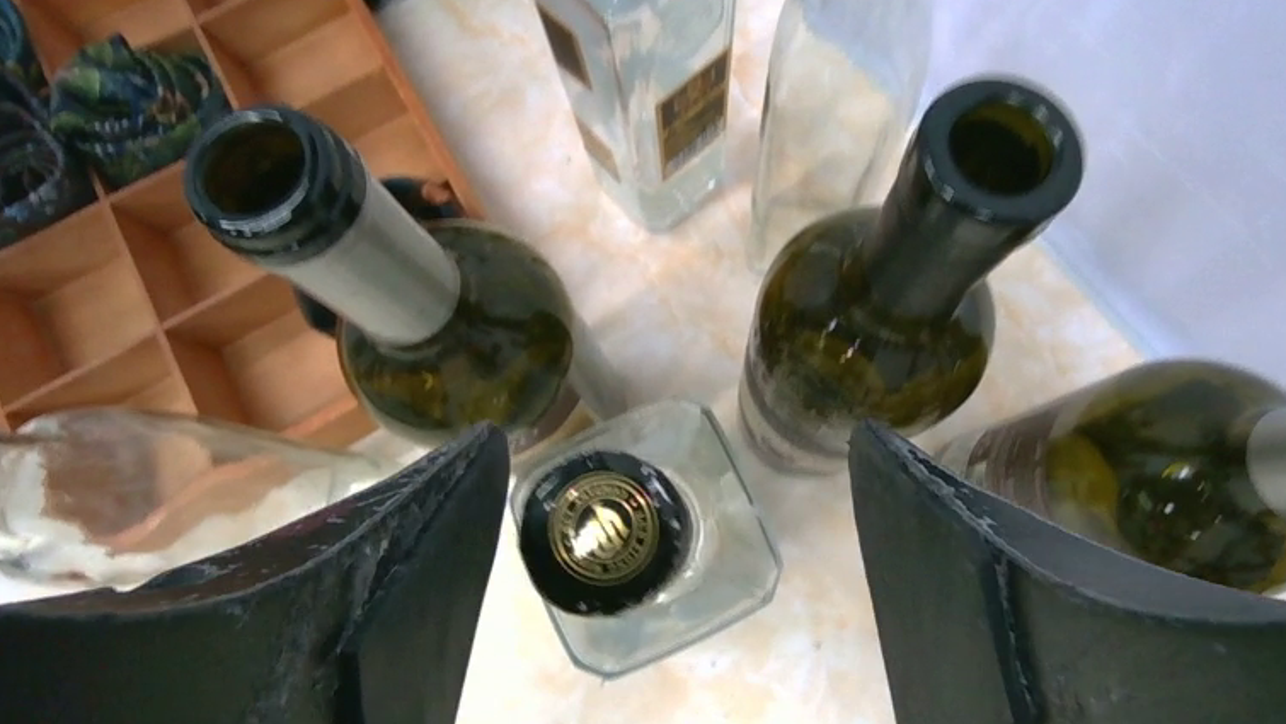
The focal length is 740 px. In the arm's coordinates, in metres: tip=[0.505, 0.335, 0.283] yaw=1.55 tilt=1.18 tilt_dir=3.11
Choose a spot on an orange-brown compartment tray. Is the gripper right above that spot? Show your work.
Orange-brown compartment tray: at (132, 246)
Spot straight below the gripper: (679, 473)
Gap right in the image ≈ -0.296 m
Gap up in the image ≈ 0.139 m
Image right, in the arm's axes = (cos(yaw), sin(yaw)) = (cos(1.55), sin(1.55)) = (0.021, 1.000)
Image up, in the arm's axes = (-sin(yaw), cos(yaw)) = (-1.000, 0.021)
Move = gap right × image right + gap up × image up = -0.296 × (0.021, 1.000) + 0.139 × (-1.000, 0.021) = (-0.145, -0.293) m
Target = tip + move = (0.505, 0.335) + (-0.145, -0.293) = (0.360, 0.042) m
Distance to move = √((-0.145)² + (-0.293)²) = 0.327 m
Lined up (within 0.02 m)? 0.327 ≥ 0.02, so no
